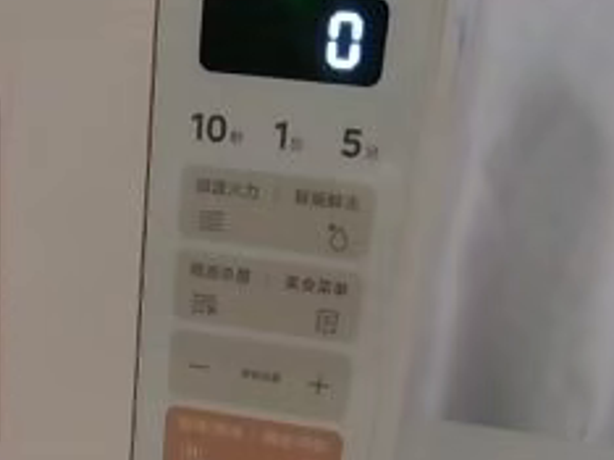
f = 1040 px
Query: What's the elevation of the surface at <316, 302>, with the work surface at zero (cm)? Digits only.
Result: 14.3
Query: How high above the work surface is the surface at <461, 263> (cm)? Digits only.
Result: 6.8
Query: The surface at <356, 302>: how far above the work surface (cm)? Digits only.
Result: 14.5
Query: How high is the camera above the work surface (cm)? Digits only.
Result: 24.3
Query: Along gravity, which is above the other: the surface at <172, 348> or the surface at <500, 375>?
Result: surface at <172, 348>
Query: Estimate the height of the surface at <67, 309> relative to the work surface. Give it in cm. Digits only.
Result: 12.8
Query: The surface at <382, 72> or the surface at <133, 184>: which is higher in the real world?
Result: surface at <382, 72>
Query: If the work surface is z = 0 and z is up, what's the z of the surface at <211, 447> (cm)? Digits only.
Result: 8.9
